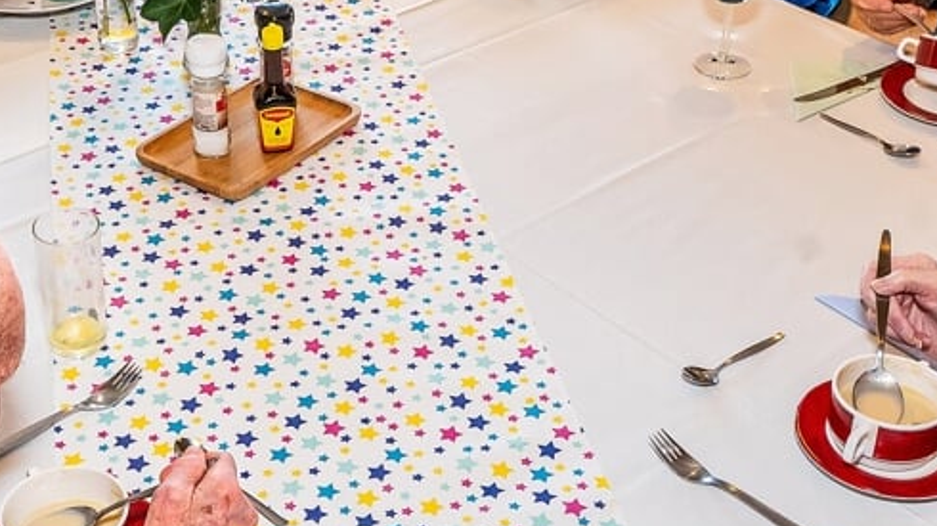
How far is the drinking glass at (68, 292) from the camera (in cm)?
161.7
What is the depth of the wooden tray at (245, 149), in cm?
193.3
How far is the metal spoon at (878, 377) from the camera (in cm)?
151.7
